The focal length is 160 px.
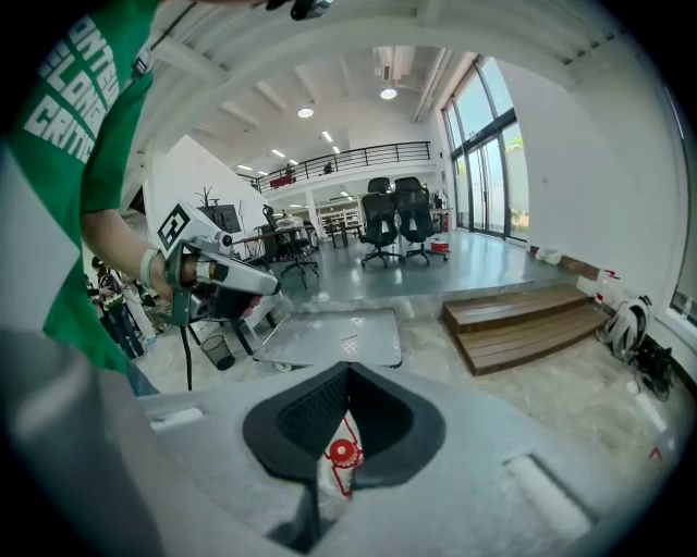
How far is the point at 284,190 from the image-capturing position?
6.293m

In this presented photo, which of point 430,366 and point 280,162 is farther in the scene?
point 280,162

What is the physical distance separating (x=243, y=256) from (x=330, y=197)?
15.807 ft

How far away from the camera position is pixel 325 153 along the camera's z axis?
5789mm

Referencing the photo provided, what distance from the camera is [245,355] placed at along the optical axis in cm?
134.7

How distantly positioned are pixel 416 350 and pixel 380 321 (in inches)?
14.57

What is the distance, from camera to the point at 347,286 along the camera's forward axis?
1.822 m

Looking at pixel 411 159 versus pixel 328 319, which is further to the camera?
pixel 411 159

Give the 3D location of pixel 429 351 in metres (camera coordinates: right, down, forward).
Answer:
(0.607, 0.553, 1.142)

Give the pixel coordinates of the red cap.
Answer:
(342, 452)

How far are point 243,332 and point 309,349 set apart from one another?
1.147 m

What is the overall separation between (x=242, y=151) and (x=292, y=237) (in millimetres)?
6875

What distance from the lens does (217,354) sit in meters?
1.132

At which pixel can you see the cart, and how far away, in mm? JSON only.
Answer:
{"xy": [332, 341], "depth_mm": 1179}

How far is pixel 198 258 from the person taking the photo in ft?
0.518

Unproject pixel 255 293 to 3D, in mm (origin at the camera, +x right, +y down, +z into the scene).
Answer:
(-111, 15, 176)

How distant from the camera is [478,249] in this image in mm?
2472

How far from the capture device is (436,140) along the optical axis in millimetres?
4492

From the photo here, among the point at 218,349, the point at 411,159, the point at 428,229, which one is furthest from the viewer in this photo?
the point at 411,159
